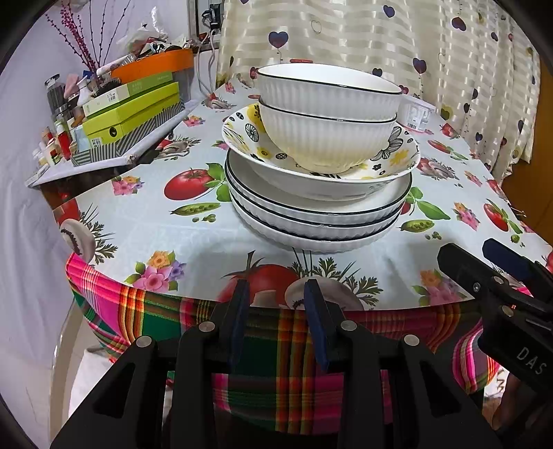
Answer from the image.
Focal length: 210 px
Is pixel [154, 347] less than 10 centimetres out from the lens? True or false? True.
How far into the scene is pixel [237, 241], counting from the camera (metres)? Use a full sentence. Along the camera's viewing axis, pixel [237, 241] is 0.188 metres out.
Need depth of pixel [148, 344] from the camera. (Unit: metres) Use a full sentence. From the viewpoint of this photo, pixel [148, 344] is 0.061 metres away.
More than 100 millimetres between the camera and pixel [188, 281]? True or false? True.
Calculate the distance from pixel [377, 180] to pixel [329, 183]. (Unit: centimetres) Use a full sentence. The distance separating pixel [377, 180] and pixel [329, 183] is roughly 3.0 centimetres.
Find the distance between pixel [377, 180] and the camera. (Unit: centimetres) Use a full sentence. The z-distance from the camera to pixel [377, 180] is 11.3 centimetres.
